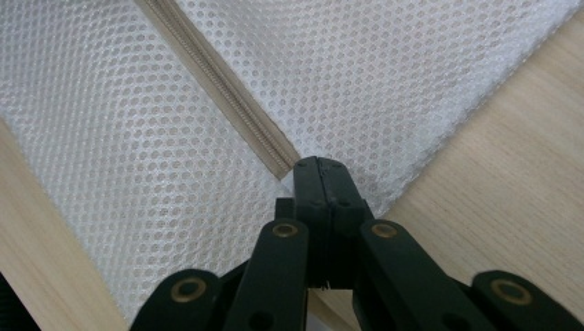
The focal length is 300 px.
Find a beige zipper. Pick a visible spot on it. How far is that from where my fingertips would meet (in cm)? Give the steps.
Where the fingertips would meet: at (315, 182), depth ≈ 11.2 cm
Beige zipper: at (245, 115), depth ≈ 12.3 cm
Forward = object depth − fingertip depth = 12.3 − 11.2 = 1.1 cm
Right of the fingertips ≈ -2.8 cm
Down from the fingertips ≈ -2.7 cm
Distance = √(forward² + right² + down²) = √(1.1² + (-2.8)² + (-2.7)²) = 4.0 cm
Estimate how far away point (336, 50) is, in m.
0.12
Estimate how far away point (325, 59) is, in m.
0.12
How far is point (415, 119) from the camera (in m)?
0.11
